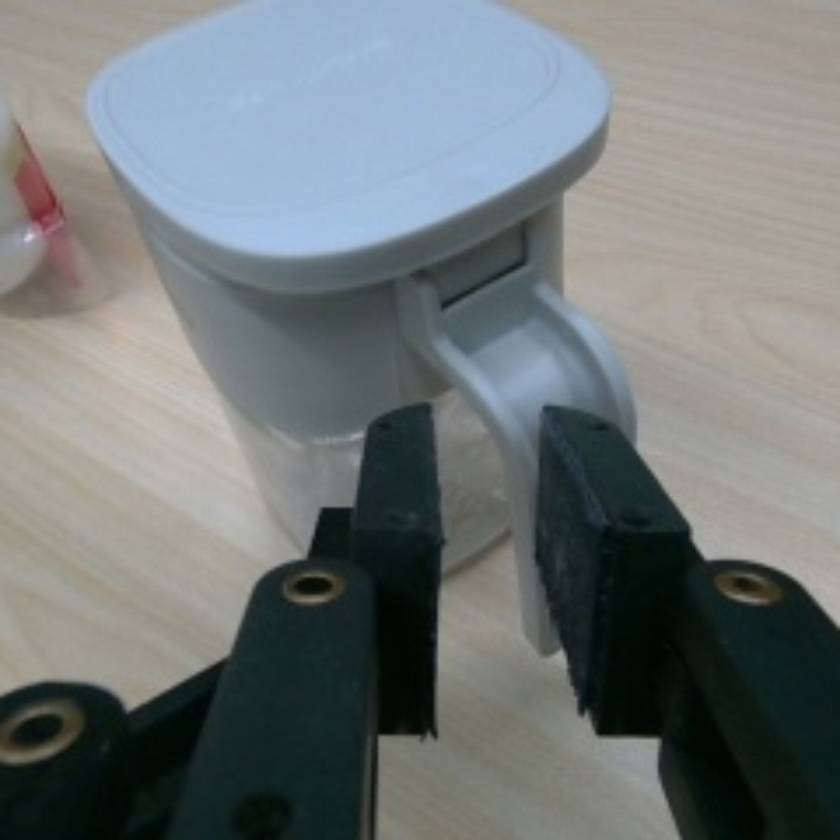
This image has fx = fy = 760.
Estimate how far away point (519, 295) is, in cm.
11.5
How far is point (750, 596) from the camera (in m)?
0.070
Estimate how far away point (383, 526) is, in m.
0.075
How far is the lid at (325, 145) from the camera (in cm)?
12.1
